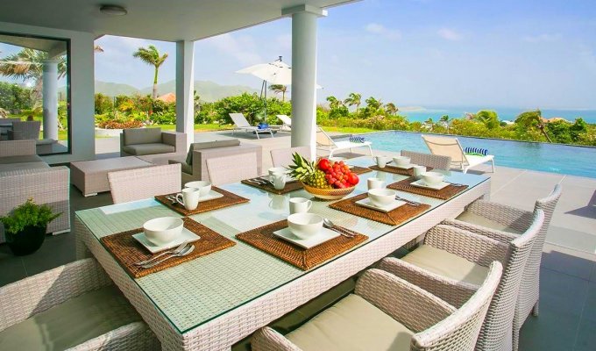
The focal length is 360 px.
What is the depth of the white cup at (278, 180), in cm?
209.8
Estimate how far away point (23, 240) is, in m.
2.69
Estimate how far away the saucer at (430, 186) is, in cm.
221.9
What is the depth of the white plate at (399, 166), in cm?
277.1
